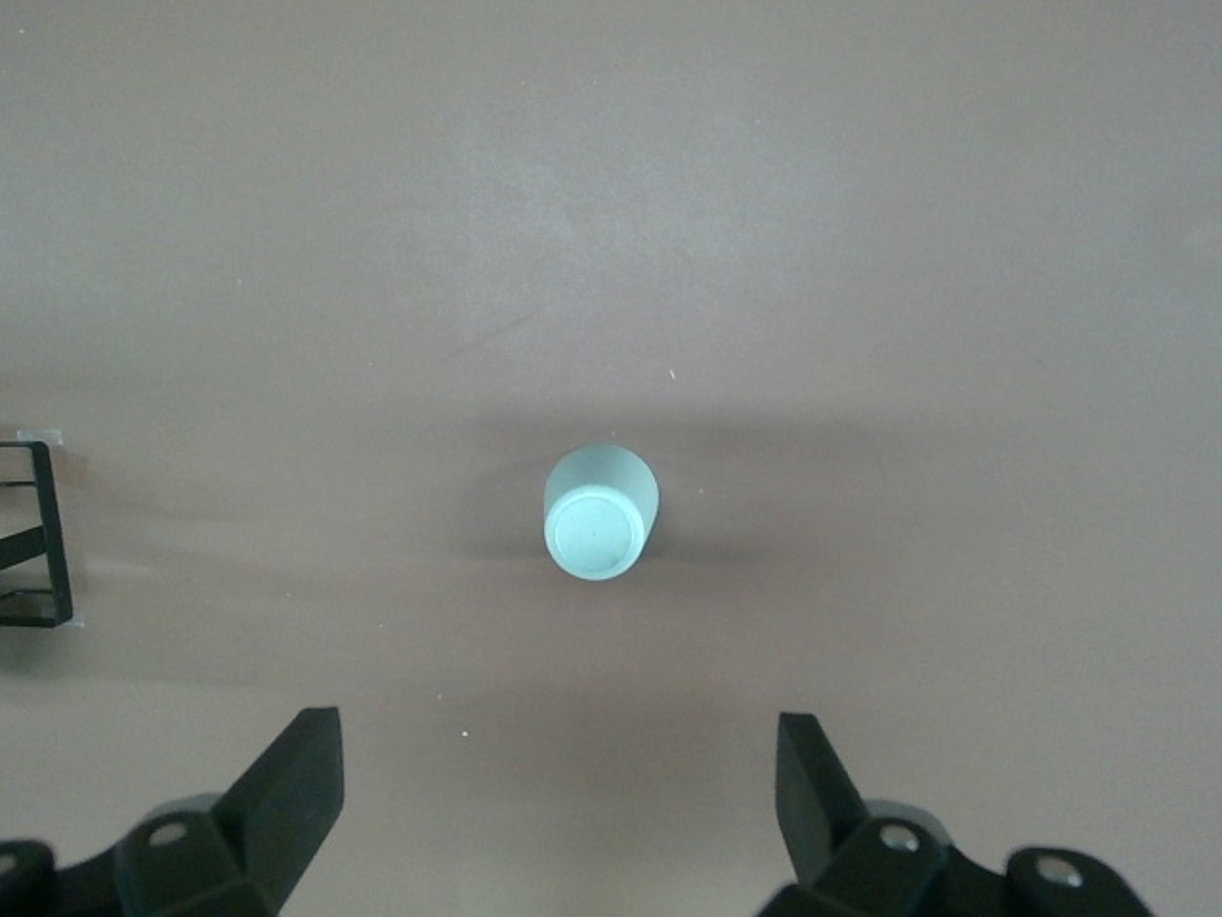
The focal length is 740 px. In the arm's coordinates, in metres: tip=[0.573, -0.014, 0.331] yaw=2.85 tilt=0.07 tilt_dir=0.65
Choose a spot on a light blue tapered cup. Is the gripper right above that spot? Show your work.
Light blue tapered cup: pixel (600, 495)
Spot straight below the gripper: (609, 492)
Offset right in the image ≈ -0.006 m
Offset up in the image ≈ -0.002 m
Image right, in the arm's axes = (cos(yaw), sin(yaw)) = (cos(2.85), sin(2.85)) = (-0.958, 0.287)
Image up, in the arm's axes = (-sin(yaw), cos(yaw)) = (-0.287, -0.958)
Move = offset right × image right + offset up × image up = -0.006 × (-0.958, 0.287) + (-0.002) × (-0.287, -0.958) = (0.006, 0.000) m
Goal = tip + move = (0.573, -0.014) + (0.006, 0.000) = (0.579, -0.014) m
Distance to move = √(0.006² + 0.000²) = 0.006 m
Lined up (within 0.02 m)? 0.006 < 0.02, so yes
